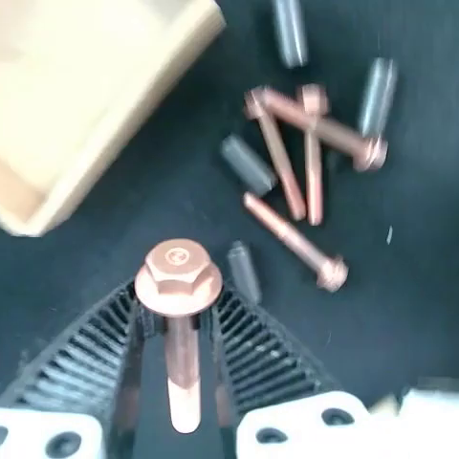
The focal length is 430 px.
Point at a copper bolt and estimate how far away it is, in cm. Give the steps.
Position in the image: (332, 270)
Edges: (268, 205), (342, 285)
Size in pixels = sqrt((342 - 268)**2 + (285 - 205)**2) = 109 px
Physical size ~ 6.6 cm
Distance = focal length * physical size / size in pixels = 430 * 6.6 / 109 = 26.0 cm
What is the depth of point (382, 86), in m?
0.225
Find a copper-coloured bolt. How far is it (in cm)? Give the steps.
Position in the image: (255, 110)
Edges: (250, 92), (305, 216)
Size in pixels = sqrt((305 - 250)**2 + (216 - 92)**2) = 136 px
Physical size ~ 7.8 cm
Distance = focal length * physical size / size in pixels = 430 * 7.8 / 136 = 24.7 cm
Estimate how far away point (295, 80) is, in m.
0.236
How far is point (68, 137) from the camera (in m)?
0.263
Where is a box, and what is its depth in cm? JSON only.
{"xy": [36, 90], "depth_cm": 25.7}
